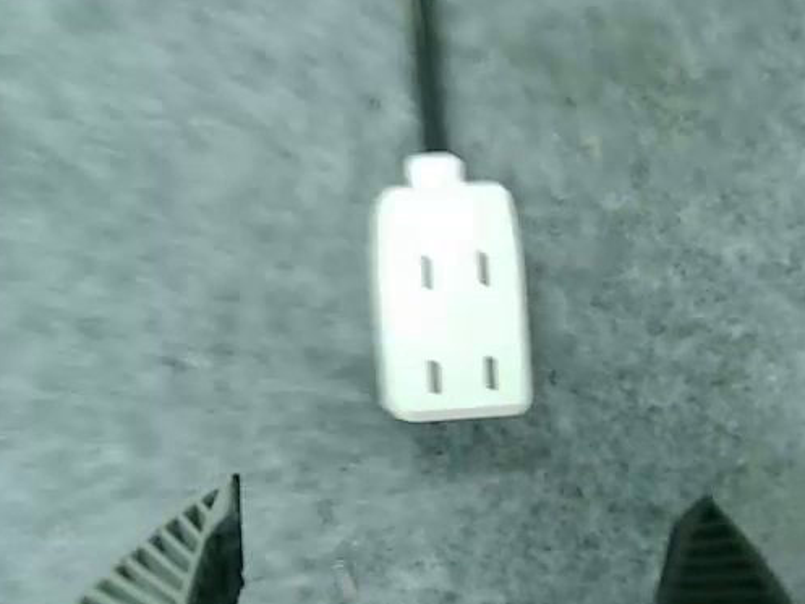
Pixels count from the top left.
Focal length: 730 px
The width of the white socket block is 3 centimeters.
The distance between the lens and the white socket block is 15 centimeters.
The physical length of the white socket block comes to roughly 6 centimeters.
